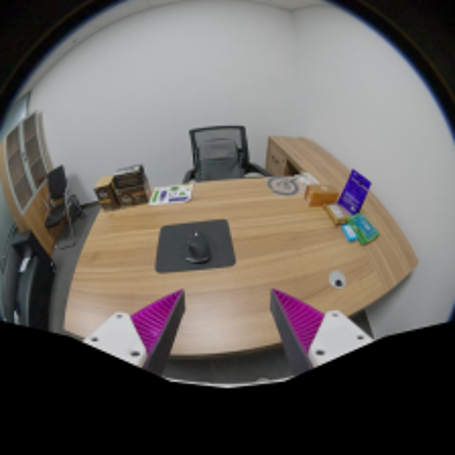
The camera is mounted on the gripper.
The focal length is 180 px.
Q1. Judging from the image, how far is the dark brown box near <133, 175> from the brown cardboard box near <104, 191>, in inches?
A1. 6.4

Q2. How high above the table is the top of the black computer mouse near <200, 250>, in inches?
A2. 1.8

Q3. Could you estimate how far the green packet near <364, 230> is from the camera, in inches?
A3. 23.1

